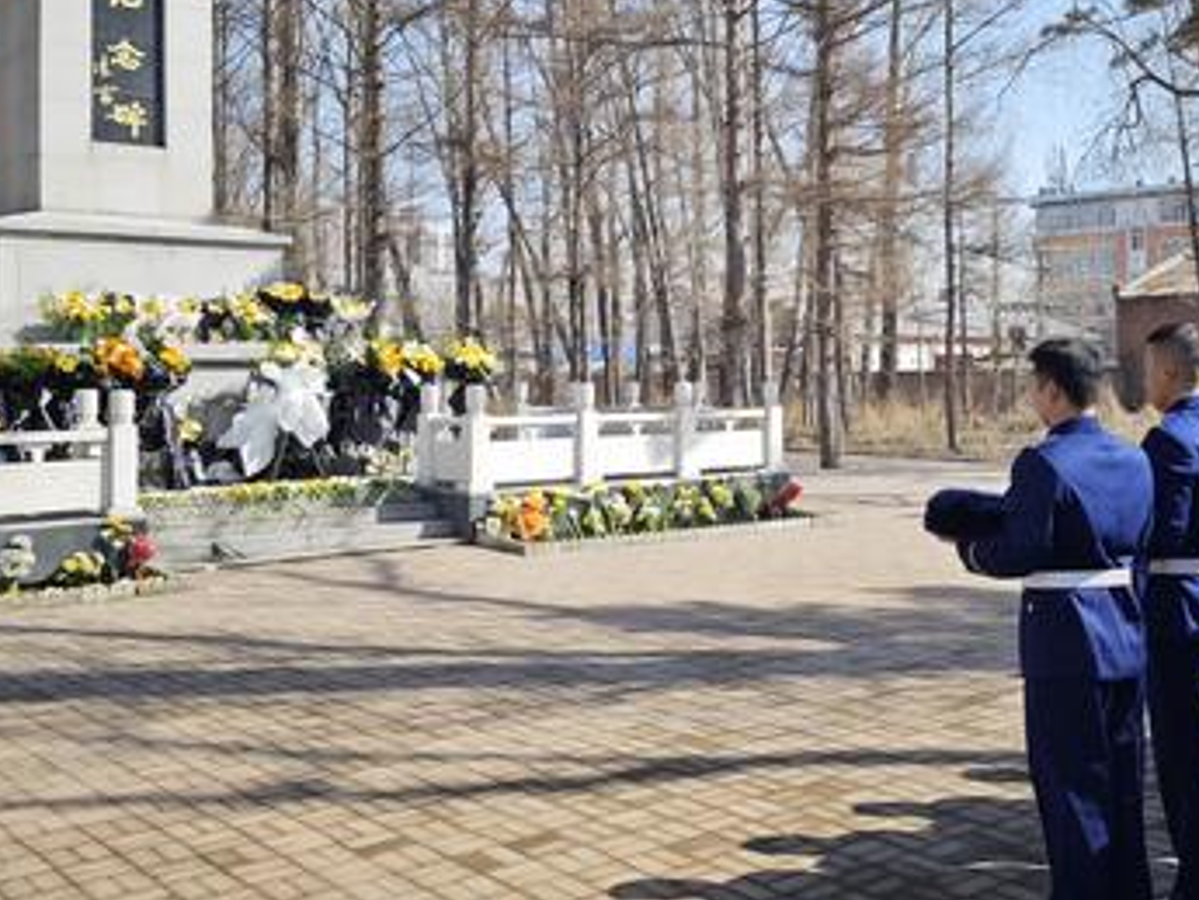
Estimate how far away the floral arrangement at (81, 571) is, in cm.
1019.5
